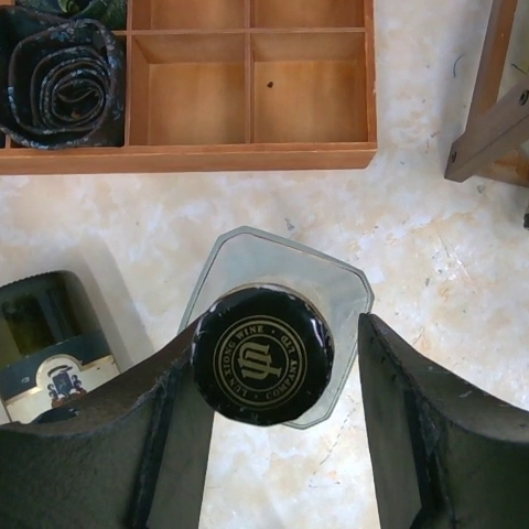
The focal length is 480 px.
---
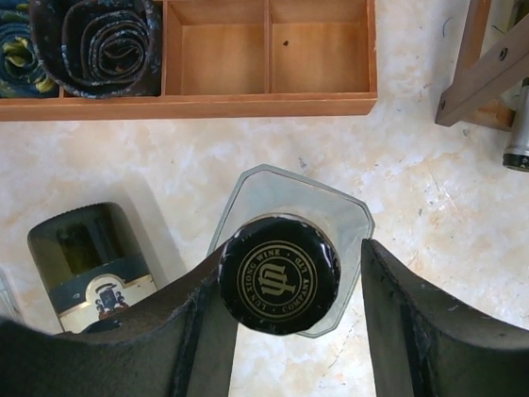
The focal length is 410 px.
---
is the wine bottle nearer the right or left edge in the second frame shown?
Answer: Left
